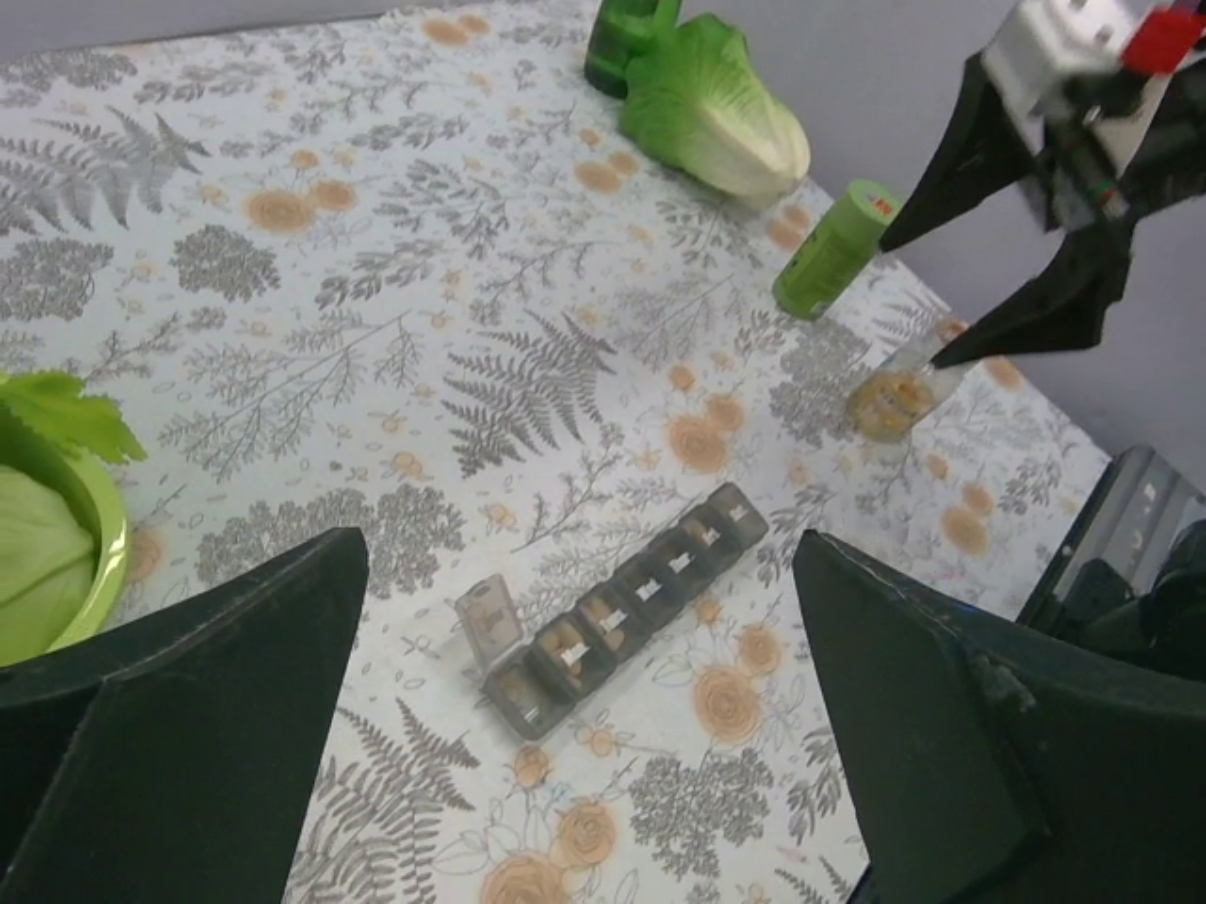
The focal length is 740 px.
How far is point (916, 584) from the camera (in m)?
0.111
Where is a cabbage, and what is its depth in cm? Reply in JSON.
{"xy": [701, 112], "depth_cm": 60.2}
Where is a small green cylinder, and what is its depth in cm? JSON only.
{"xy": [843, 243], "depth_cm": 55.2}
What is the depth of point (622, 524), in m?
0.442
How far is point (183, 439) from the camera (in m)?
0.376
